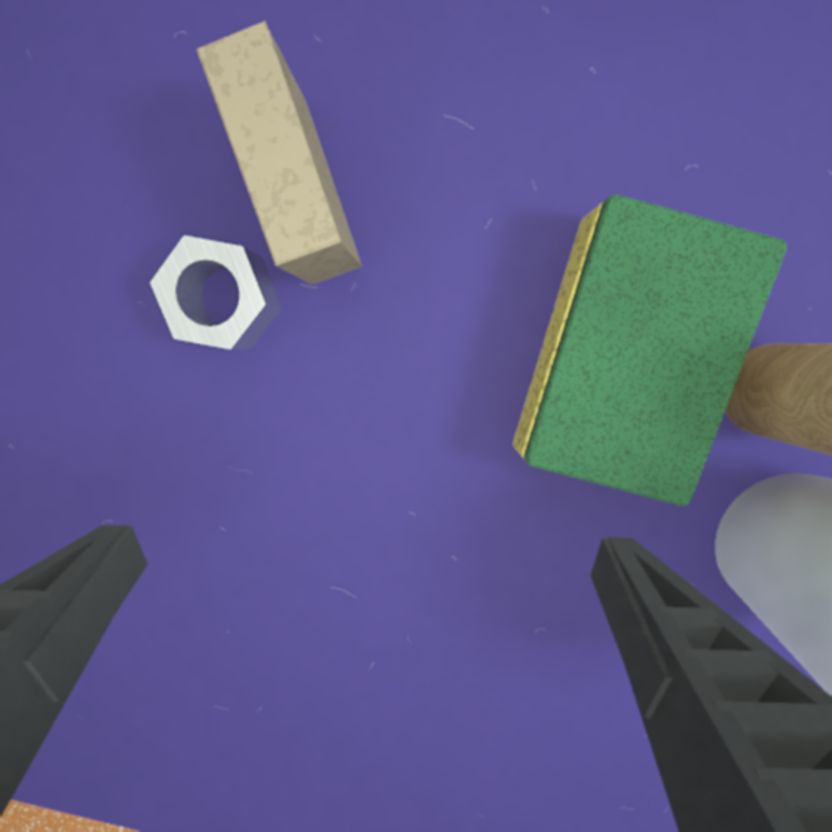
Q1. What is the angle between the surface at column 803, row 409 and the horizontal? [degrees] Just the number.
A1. 90

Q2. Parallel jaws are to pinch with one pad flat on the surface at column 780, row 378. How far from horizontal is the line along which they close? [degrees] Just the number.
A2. 0

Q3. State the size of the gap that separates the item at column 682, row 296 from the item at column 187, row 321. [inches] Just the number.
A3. 4.3

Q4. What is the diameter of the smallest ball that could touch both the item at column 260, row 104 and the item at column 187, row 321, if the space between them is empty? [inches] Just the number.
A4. 0.6

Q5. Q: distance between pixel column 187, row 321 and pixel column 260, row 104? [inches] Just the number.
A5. 3.1

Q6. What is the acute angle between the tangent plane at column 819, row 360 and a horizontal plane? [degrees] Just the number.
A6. 90

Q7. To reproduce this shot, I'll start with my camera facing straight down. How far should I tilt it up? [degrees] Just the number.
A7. 9

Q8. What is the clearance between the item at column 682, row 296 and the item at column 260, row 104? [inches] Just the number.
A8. 3.2

